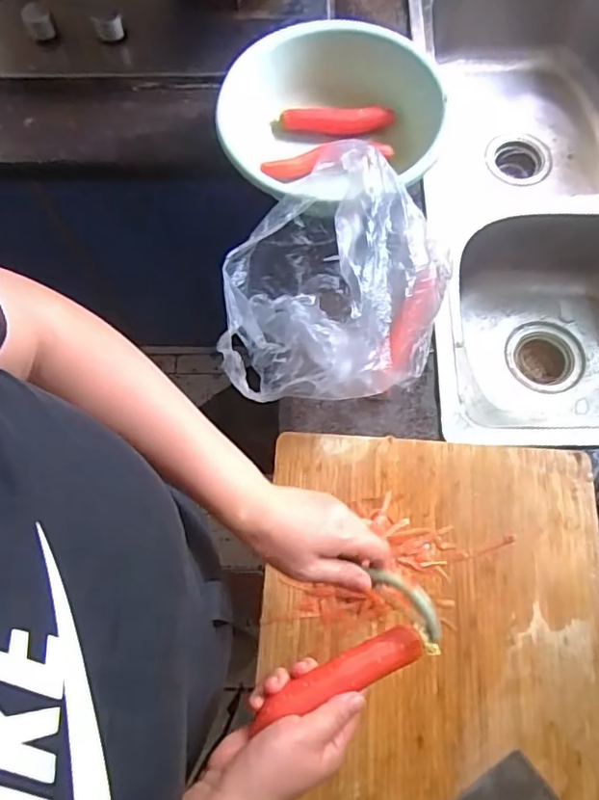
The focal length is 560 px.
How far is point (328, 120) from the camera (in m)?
0.71
